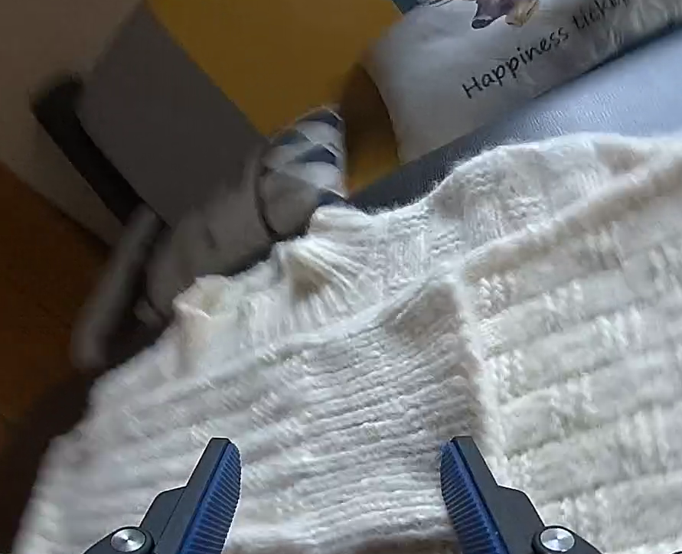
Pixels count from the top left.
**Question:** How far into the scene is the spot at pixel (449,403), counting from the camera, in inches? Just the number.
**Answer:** 4.9

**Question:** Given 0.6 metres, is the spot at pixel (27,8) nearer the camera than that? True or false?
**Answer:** false

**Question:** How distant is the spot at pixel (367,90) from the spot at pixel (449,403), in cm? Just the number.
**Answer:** 81.4

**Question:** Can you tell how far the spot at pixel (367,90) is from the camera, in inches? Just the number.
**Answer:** 33.1

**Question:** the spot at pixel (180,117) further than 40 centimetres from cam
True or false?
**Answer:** true

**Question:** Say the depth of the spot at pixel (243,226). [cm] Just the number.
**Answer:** 75.7

